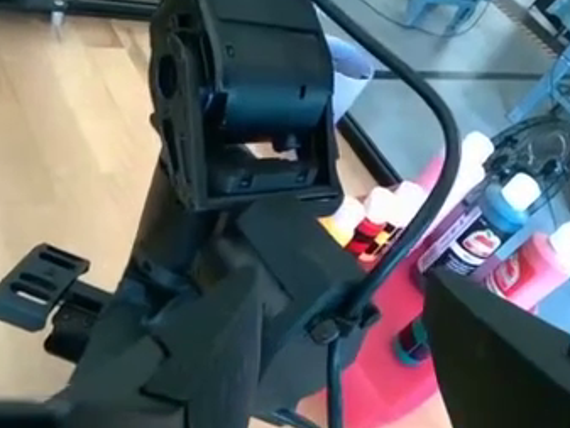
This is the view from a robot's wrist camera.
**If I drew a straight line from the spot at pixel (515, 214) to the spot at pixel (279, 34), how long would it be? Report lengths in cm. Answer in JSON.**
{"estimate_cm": 35.5}

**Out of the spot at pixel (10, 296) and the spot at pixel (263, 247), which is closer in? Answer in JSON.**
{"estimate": "spot at pixel (263, 247)"}

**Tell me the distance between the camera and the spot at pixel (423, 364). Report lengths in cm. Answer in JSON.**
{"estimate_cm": 52.2}

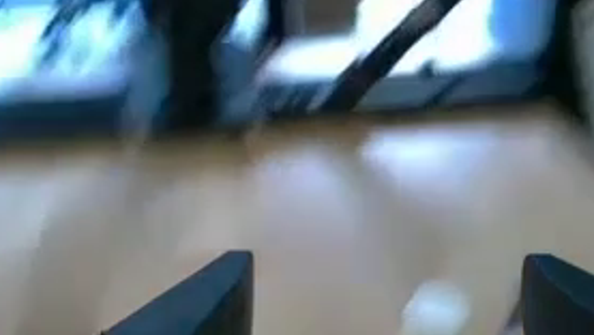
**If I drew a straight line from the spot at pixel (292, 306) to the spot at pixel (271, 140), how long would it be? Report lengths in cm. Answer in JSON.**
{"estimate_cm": 21.6}

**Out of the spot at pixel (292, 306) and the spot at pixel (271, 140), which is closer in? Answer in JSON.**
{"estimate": "spot at pixel (292, 306)"}

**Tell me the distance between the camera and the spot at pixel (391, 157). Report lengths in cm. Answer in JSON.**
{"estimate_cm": 61.2}

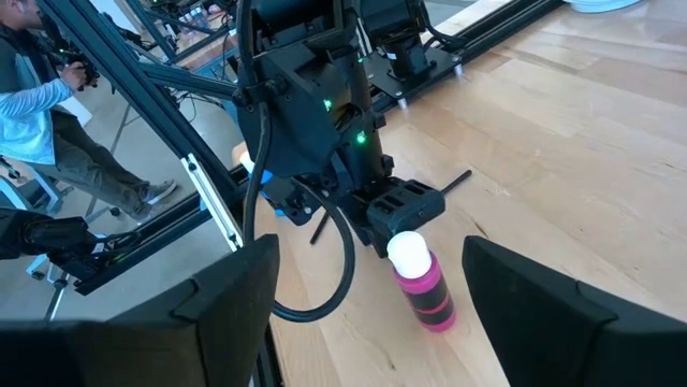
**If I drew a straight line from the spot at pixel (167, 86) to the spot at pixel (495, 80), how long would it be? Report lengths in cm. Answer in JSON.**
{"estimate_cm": 45.2}

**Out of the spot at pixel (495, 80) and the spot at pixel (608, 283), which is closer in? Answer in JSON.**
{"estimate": "spot at pixel (608, 283)"}

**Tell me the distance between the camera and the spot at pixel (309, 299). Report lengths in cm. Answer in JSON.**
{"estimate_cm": 36.8}

